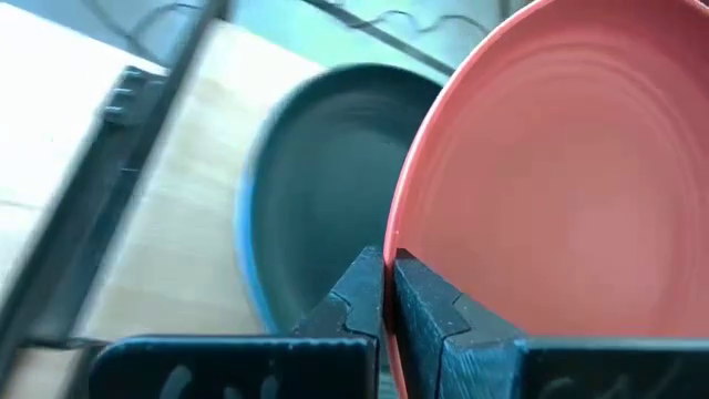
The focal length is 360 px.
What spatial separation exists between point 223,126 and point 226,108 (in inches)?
0.52

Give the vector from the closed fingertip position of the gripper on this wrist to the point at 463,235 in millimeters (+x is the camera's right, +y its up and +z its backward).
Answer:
(29, 7, -20)

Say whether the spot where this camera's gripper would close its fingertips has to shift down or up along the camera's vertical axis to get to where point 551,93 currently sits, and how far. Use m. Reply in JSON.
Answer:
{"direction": "up", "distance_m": 0.060}

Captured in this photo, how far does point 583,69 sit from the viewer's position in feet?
0.44

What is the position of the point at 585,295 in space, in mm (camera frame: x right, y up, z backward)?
(95, -38, -147)

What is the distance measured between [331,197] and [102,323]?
120 mm

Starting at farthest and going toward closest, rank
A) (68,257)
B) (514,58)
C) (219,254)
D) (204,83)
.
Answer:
(68,257) > (204,83) > (219,254) > (514,58)

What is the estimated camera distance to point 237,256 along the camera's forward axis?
193 mm

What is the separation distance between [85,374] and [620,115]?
0.36m

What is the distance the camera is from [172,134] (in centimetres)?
19.7

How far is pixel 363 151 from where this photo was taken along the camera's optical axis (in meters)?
0.21

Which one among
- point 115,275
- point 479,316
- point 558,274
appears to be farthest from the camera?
point 115,275

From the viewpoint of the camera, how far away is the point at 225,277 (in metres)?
0.19

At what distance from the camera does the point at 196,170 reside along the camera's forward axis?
19.7 cm

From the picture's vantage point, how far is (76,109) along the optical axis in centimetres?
30.9

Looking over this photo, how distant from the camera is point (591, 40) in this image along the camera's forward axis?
130 mm

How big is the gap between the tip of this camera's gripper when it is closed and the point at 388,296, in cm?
1.9

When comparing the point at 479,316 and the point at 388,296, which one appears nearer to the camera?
the point at 479,316

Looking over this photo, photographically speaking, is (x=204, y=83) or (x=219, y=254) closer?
(x=219, y=254)

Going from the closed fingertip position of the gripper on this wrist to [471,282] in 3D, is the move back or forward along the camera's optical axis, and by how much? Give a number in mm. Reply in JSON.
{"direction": "forward", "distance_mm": 23}

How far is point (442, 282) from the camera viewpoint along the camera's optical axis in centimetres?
8.1

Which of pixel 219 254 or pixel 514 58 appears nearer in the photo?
pixel 514 58

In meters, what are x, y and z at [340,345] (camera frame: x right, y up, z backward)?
(-0.002, -0.014, -0.034)

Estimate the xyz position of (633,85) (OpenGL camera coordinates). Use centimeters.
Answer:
(11.1, 4.7, -14.2)

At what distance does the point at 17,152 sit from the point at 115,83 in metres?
0.10

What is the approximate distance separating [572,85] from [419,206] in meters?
0.08

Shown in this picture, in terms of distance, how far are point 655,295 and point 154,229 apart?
0.23 metres
